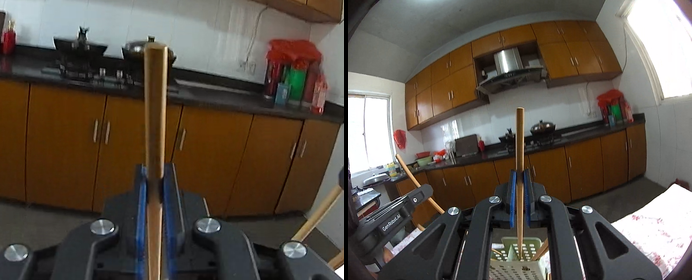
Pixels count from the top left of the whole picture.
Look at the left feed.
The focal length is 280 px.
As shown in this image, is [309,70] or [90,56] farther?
[309,70]

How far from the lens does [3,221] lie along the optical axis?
1210 mm

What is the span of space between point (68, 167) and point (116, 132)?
1.004 feet

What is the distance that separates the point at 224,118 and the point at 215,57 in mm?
651

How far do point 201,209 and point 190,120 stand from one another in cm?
130.5

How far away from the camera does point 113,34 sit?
1.68 metres

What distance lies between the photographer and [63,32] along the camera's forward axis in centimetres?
159.6

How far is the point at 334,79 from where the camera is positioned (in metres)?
1.75

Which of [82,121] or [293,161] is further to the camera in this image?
[293,161]

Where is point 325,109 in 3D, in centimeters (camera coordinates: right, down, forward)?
(109.7, -18.8, 177.4)

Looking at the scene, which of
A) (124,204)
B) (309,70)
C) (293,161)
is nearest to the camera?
(124,204)

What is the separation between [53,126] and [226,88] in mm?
1224

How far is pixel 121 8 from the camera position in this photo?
163.3cm

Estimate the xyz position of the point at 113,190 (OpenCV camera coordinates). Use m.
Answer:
(-0.303, 0.269, 1.431)

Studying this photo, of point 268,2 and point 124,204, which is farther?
point 268,2

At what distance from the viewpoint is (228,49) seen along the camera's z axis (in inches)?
74.40

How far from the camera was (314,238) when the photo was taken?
5.442 feet

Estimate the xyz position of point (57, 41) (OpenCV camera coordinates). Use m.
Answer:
(-0.597, -0.502, 1.309)

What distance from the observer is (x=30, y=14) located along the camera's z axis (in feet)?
4.93

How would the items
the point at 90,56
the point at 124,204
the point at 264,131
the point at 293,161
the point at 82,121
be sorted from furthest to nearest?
the point at 293,161 > the point at 264,131 > the point at 90,56 > the point at 82,121 > the point at 124,204

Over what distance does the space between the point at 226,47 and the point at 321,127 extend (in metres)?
0.86

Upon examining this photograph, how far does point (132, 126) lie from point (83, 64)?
438 mm

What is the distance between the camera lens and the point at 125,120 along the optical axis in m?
1.32
